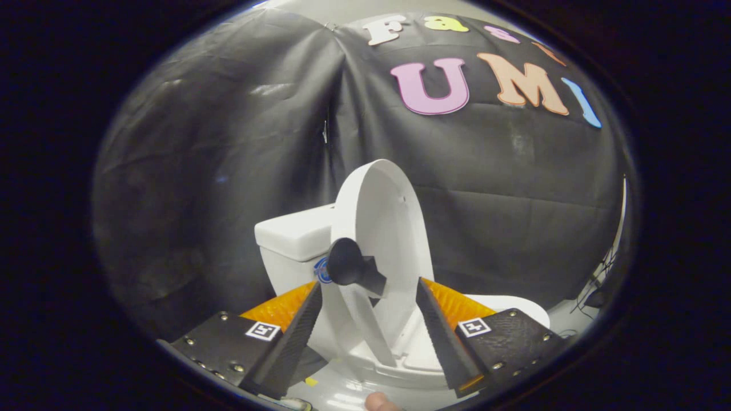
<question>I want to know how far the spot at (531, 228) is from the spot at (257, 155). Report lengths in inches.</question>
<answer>Roughly 38.1 in</answer>
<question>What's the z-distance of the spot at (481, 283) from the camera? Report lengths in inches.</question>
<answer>Roughly 24.6 in</answer>
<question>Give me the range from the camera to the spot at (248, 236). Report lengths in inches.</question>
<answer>Roughly 18.1 in</answer>
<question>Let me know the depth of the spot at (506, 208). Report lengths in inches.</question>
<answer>Roughly 21.3 in</answer>
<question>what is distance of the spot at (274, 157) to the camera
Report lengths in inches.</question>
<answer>Roughly 20.0 in</answer>
